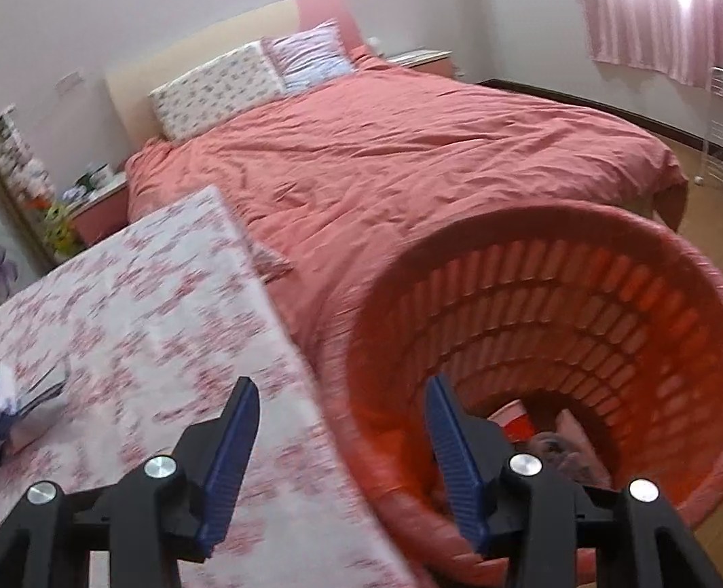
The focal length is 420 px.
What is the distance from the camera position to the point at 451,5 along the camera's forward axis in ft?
8.066

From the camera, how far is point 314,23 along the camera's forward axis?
2.090 metres

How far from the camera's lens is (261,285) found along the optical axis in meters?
0.315

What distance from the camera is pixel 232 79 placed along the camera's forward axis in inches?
76.20

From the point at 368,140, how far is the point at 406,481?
47.60 inches

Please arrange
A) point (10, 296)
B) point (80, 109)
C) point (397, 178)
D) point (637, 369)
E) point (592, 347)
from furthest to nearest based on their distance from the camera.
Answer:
point (80, 109), point (10, 296), point (397, 178), point (592, 347), point (637, 369)

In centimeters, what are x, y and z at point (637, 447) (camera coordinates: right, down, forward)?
(24.9, 13.8, 29.6)

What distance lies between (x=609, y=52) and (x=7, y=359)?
2790mm

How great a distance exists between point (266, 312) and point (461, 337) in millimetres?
187

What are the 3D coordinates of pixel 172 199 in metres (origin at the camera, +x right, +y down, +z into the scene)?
(-0.655, -0.326, 1.318)

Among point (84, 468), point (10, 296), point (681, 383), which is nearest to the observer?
point (84, 468)

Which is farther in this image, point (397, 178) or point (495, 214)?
point (397, 178)

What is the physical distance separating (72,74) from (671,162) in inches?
108.66

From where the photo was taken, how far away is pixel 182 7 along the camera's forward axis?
1.807 m

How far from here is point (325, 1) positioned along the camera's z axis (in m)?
2.077

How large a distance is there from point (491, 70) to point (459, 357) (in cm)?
320.9

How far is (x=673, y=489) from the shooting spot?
7.50 inches

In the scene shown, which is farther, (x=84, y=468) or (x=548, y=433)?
(x=548, y=433)

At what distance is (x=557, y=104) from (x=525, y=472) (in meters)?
1.375

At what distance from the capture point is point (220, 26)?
190.7 centimetres

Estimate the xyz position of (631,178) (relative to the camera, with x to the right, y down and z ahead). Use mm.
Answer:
(658, -274, 830)

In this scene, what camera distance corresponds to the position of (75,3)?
1495 millimetres

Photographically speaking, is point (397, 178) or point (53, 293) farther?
point (397, 178)
